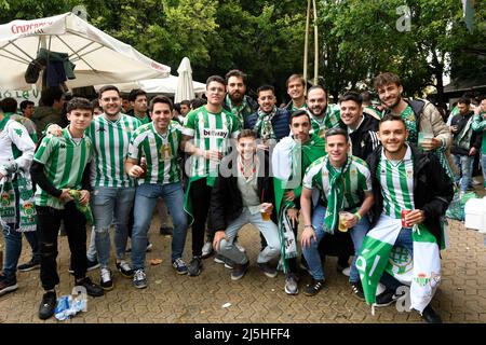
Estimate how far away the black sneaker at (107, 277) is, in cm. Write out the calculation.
Edge pixels: (106, 267), (106, 290)
Physical size across the line of sight: about 23.3 cm
Apparent size = 290 - 267 = 23 px
Focal length: about 400 px
Depth = focal length * physical size / apparent size = 400 * 23.3 / 23 = 405.2 cm
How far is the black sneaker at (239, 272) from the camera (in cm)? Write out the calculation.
Edge pixels: (248, 261), (231, 279)
Physical size across the line of sight: about 27.1 cm
Apparent size = sqrt((248 - 231)^2 + (279 - 261)^2) = 25 px
Depth = focal length * physical size / apparent size = 400 * 27.1 / 25 = 433.6 cm
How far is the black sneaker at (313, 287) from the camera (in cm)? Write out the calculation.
Edge pixels: (306, 295), (322, 280)
Physical size across the line of sight: about 22.2 cm
Apparent size = sqrt((322 - 306)^2 + (295 - 280)^2) = 22 px
Depth = focal length * physical size / apparent size = 400 * 22.2 / 22 = 403.6 cm
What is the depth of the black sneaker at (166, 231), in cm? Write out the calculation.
Edge pixels: (159, 231), (172, 231)
Physical size across the line of sight: about 19.3 cm
Apparent size = 172 - 159 = 13 px
Depth = focal length * physical size / apparent size = 400 * 19.3 / 13 = 593.8 cm
